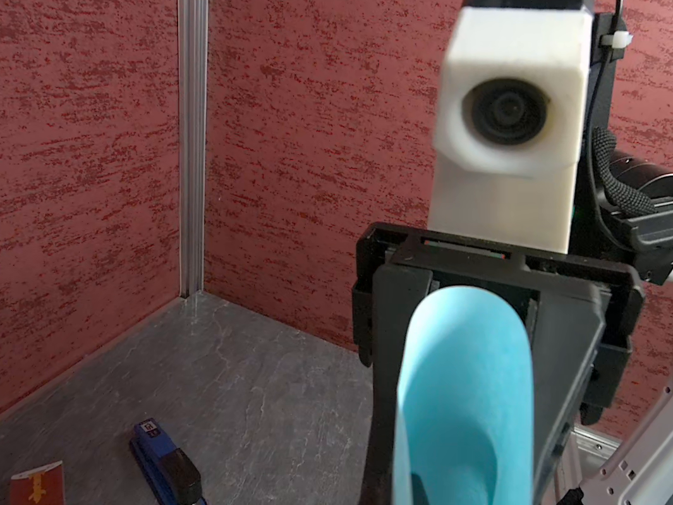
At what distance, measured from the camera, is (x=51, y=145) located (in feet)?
2.041

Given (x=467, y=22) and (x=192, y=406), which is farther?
(x=192, y=406)

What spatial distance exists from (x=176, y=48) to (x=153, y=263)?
36.7cm

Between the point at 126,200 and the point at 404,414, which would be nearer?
the point at 404,414

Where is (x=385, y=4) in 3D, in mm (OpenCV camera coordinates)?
(79, -354, 650)

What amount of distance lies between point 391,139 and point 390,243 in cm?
57.6

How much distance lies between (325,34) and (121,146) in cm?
36.4

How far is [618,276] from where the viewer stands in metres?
0.141

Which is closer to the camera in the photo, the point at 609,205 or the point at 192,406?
the point at 609,205

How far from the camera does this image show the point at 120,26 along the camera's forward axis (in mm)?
659

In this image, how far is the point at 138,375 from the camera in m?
0.731

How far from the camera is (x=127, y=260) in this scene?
0.803 meters

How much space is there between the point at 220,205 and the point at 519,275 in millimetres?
812

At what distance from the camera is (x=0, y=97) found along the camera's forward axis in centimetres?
55.1

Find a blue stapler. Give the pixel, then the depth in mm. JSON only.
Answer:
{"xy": [172, 483], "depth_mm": 530}

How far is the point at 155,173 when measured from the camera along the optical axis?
80.5 cm

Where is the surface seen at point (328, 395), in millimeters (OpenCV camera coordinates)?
(-8, 232, 743)

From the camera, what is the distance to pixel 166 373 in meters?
0.742

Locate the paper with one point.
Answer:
(466, 404)
